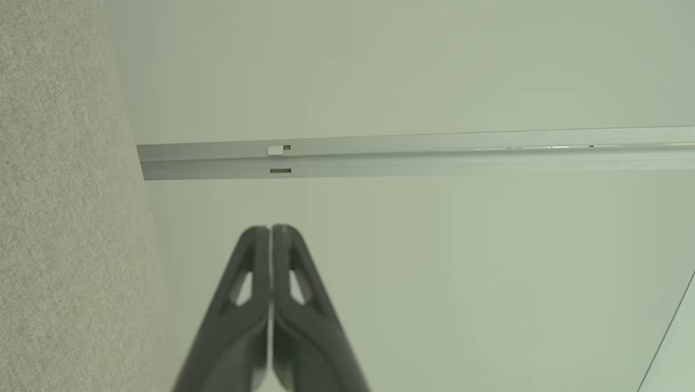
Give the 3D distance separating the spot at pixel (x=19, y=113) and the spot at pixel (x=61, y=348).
The straight-line distance between the spot at pixel (x=19, y=113) and the spot at pixel (x=61, y=348) is 131 millimeters.
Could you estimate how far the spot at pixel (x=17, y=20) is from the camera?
In camera coordinates, the spot at pixel (x=17, y=20) has a depth of 223 millimeters.
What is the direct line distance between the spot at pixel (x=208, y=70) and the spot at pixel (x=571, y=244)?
In the real scene, the spot at pixel (x=208, y=70) and the spot at pixel (x=571, y=244) are separated by 630 millimeters, point to point.
